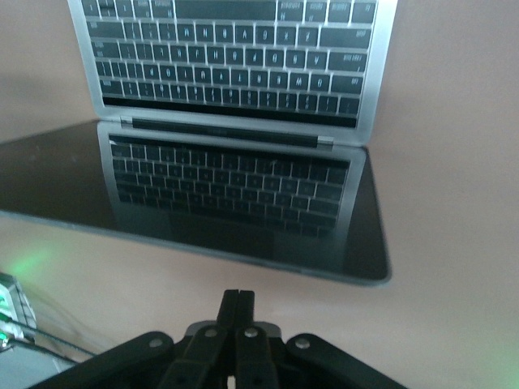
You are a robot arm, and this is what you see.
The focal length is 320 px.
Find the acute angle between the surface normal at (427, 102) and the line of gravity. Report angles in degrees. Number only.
0
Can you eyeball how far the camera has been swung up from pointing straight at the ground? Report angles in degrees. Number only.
32
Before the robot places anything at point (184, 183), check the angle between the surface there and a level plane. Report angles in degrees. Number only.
85
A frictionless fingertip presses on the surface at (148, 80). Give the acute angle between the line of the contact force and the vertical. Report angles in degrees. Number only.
2
